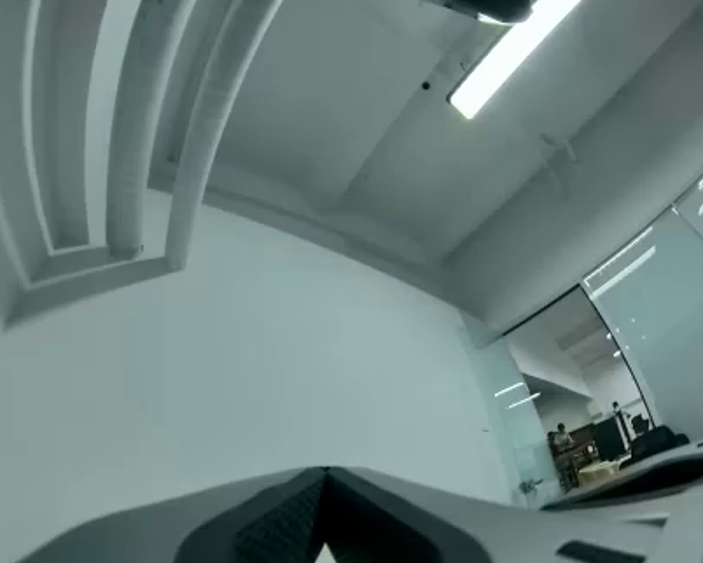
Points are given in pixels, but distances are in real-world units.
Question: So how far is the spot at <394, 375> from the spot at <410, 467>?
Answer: ~0.43 m

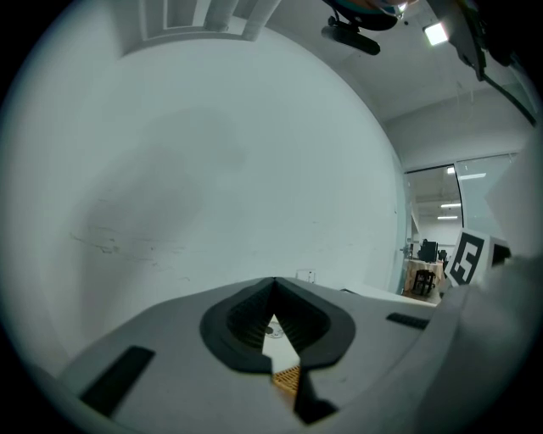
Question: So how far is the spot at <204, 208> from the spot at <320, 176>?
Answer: ~0.42 m

